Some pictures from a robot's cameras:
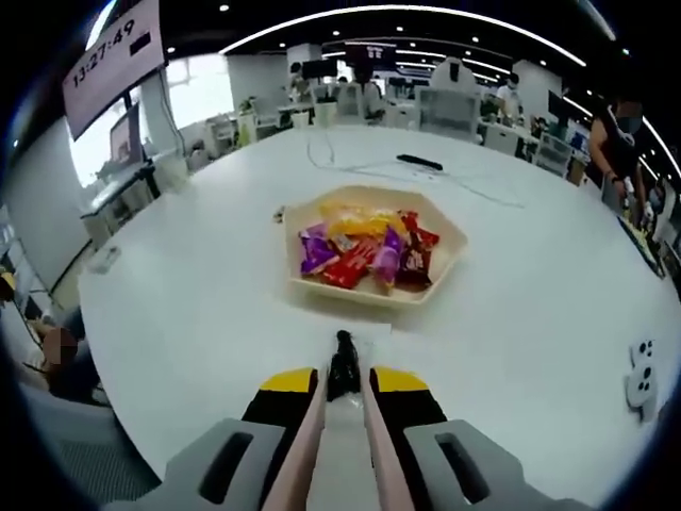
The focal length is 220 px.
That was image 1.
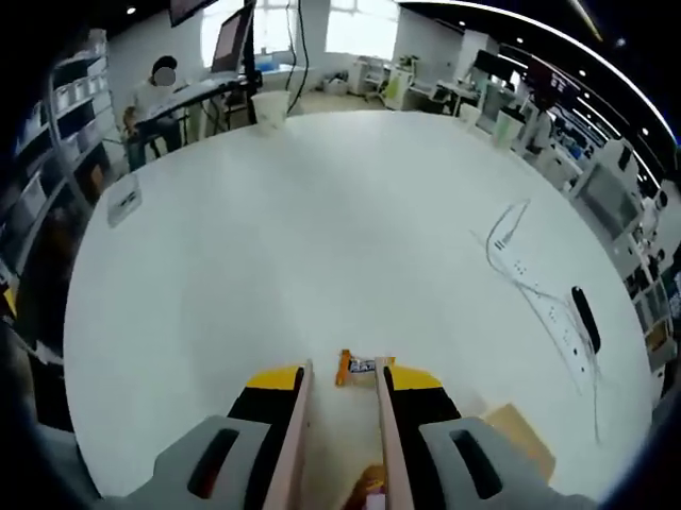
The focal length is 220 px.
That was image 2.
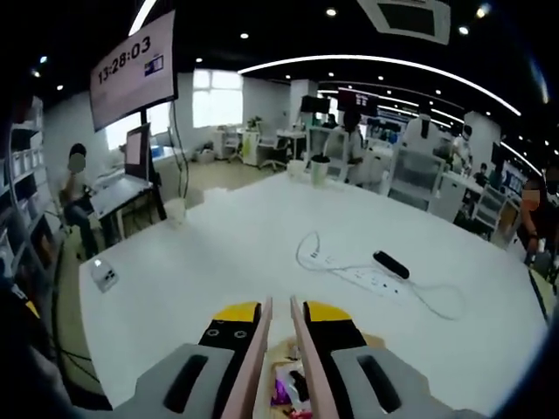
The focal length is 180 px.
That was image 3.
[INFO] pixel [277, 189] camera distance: 32.4 in.
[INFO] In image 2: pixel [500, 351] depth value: 6.4 in.
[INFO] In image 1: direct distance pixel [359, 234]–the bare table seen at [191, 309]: 8.5 in.
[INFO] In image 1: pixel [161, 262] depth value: 10.7 in.
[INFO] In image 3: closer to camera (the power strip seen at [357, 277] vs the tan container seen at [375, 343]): The tan container.
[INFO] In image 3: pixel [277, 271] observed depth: 16.1 in.
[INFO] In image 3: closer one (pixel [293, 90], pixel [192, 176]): Pixel [192, 176].
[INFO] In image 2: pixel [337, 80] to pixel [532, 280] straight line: 179.8 in.
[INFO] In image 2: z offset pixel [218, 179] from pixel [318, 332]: 4.2 in.
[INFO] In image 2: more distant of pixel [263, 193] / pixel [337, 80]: Pixel [337, 80].
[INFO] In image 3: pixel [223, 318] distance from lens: 3.2 in.
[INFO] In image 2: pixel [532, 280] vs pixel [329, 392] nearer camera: Pixel [329, 392].
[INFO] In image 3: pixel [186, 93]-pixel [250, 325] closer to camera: Pixel [250, 325].
